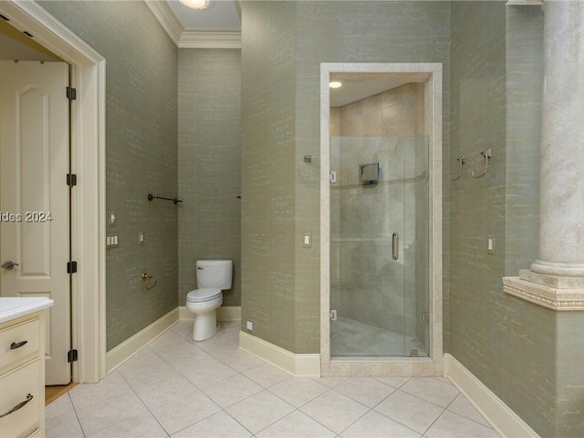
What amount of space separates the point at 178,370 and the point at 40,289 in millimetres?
1230

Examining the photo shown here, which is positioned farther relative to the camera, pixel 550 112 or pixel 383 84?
pixel 383 84

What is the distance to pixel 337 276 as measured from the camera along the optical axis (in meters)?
2.52

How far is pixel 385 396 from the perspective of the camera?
6.77ft

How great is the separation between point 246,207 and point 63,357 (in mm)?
1860

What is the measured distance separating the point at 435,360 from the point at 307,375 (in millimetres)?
1070

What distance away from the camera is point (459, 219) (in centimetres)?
219

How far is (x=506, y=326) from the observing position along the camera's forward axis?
1.71 m

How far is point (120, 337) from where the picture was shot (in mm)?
2570

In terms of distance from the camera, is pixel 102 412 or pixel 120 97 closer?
pixel 102 412

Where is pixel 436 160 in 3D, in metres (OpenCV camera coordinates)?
(1.20, -0.49, 2.32)

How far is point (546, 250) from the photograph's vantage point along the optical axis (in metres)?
1.51

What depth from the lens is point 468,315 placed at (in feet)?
6.85

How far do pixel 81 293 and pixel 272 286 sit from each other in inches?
59.0

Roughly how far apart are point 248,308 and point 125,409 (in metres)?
1.16

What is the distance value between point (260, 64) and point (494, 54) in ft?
6.10

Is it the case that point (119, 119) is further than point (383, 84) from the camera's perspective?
No

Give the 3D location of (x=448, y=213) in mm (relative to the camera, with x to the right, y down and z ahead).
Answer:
(1295, -42, 2313)

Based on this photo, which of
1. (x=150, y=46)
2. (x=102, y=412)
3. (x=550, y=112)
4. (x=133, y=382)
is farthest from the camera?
(x=150, y=46)

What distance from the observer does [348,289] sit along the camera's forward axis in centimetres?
261

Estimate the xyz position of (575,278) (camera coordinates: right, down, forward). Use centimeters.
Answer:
(144, 30, 139)

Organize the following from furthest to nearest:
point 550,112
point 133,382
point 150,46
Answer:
point 150,46, point 133,382, point 550,112

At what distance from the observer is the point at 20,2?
167 centimetres
